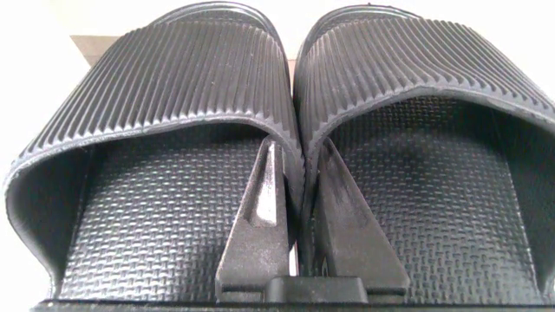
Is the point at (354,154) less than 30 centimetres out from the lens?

yes

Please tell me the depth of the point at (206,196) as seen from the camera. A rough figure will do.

11 centimetres

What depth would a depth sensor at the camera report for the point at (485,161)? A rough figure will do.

13 centimetres

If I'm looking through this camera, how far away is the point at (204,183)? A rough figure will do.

12 centimetres

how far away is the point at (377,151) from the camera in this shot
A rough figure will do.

13 centimetres

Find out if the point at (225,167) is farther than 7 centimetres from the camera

yes

